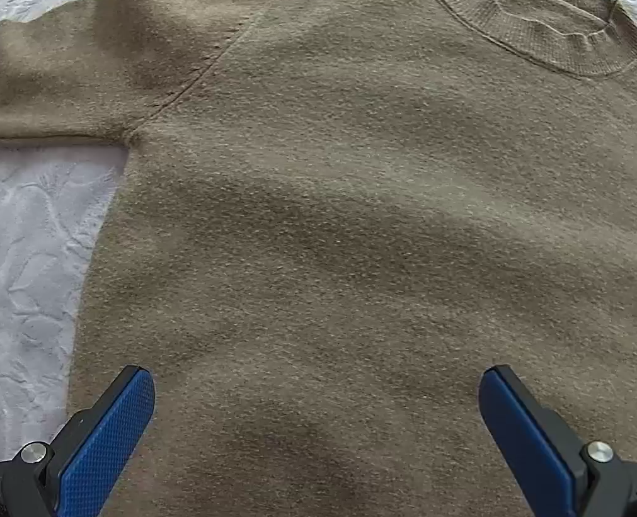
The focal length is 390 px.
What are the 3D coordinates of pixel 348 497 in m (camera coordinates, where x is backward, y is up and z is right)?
(-0.164, -0.116, 0.015)

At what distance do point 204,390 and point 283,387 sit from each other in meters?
0.041

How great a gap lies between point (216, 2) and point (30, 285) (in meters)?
0.227

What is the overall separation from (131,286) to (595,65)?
1.037 feet

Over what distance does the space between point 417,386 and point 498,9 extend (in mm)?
232

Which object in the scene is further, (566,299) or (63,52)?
(63,52)

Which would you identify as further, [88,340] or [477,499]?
[88,340]

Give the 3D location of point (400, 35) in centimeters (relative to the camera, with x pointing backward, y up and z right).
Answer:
(-19.9, 13.0, 4.8)

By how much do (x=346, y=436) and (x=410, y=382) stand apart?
0.128 feet

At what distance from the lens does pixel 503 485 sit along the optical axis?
0.527ft

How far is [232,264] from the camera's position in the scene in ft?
0.628

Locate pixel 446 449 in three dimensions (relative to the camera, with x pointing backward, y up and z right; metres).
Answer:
(-0.165, -0.092, 0.062)

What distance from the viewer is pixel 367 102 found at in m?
0.195

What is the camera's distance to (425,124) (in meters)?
0.192

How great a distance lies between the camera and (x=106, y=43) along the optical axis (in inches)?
8.52

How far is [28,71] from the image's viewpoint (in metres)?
0.215

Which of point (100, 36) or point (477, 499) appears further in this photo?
point (100, 36)

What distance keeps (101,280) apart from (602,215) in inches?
11.26

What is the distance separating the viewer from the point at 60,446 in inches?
2.76

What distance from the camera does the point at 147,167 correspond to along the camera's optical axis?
0.199 m

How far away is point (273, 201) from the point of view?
7.43 inches
